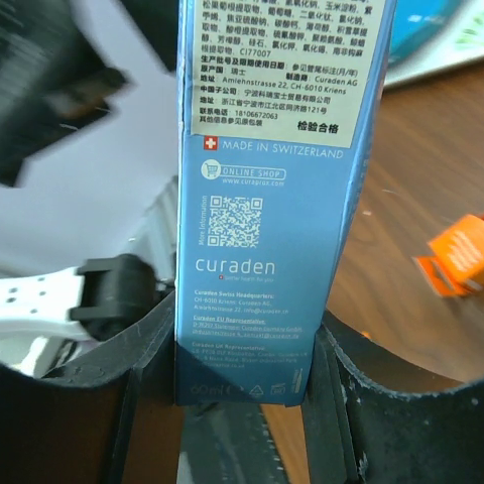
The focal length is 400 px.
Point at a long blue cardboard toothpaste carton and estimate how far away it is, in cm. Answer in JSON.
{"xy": [280, 76], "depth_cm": 7.1}
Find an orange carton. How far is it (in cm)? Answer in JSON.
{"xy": [479, 249], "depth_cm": 25.5}
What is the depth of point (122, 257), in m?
0.41
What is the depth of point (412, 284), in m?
0.31
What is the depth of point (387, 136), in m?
0.38
